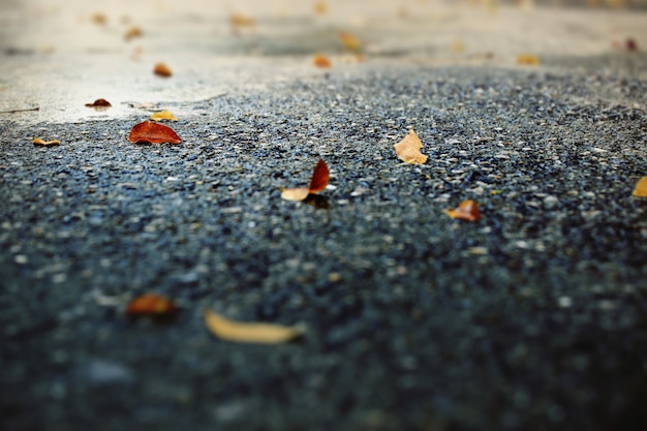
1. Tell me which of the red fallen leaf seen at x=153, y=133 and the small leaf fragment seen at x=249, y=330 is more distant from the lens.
the red fallen leaf
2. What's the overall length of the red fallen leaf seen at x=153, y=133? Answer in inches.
1.6 inches
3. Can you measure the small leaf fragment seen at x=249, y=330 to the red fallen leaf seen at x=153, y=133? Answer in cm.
30.4 centimetres
